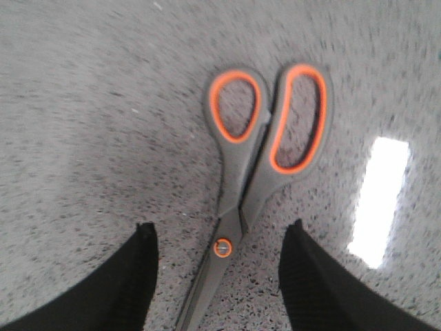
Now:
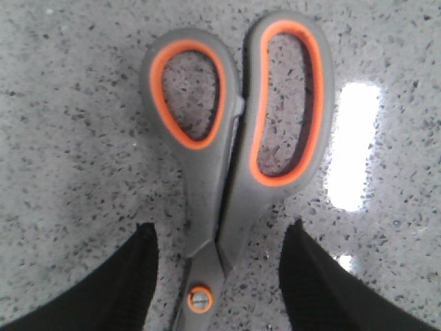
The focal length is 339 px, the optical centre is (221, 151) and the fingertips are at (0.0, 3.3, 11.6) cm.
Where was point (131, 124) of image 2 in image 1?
[191, 123]
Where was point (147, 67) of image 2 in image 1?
[209, 86]
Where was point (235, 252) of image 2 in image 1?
[251, 217]
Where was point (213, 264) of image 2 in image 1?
[235, 224]
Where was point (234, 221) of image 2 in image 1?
[253, 194]
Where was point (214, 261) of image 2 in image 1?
[236, 222]
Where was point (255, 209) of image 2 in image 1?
[270, 188]
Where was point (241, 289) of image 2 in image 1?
[253, 248]
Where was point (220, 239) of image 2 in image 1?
[242, 207]
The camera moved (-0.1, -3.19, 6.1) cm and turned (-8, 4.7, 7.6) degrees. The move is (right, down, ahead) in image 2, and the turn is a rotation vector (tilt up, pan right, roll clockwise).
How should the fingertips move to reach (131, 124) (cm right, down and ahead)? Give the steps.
Same point in image 1: (191, 123)
Lens distortion: small
Corrected for the turn = (191, 123) rotated by (8, -4.7, -7.6) degrees = (155, 80)
Disparity in y = 80 - 124 = -44 px
Pixels from centre = 80 - 151 = -71 px
Depth = (focal length · move down - pixels from centre · move ahead) / disparity = (339 · (-3.19) - (-71) · 6.1) / (-44) = (-1081.41 - (-433.1)) / (-44) = -648.31 / (-44) = 14.7 cm
Right of the camera = (x - centre x) · depth / focal length = (131 - 221) · 14.7 / 339 = -3.9 cm
Down from the camera = (y - centre y) · depth / focal length = (124 - 151) · 14.7 / 339 = -1.2 cm
From the fingertips = (right, down, depth) - fingertips = (-3.9, -1.2, 14.7) - (0.0, 3.3, 11.6) = (-3.9, -4.5, 3.1) cm
Between the fingers? no
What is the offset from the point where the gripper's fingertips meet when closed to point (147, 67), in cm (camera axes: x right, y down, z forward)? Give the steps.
Same point in image 1: (209, 86)
Lens distortion: small
Corrected for the turn = (209, 86) rotated by (8, -4.7, -7.6) degrees = (168, 39)
Disparity in y = 39 - 67 = -28 px
Pixels from centre = 39 - 151 = -112 px
Depth = (focal length · move down - pixels from centre · move ahead) / disparity = (339 · (-3.19) - (-112) · 6.1) / (-28) = (-1081.41 - (-683.2)) / (-28) = -398.21 / (-28) = 14.2 cm
Right of the camera = (x - centre x) · depth / focal length = (147 - 221) · 14.2 / 339 = -3.1 cm
Down from the camera = (y - centre y) · depth / focal length = (67 - 151) · 14.2 / 339 = -3.5 cm
From the fingertips = (right, down, depth) - fingertips = (-3.1, -3.5, 14.2) - (0.0, 3.3, 11.6) = (-3.1, -6.8, 2.6) cm
Between the fingers? no
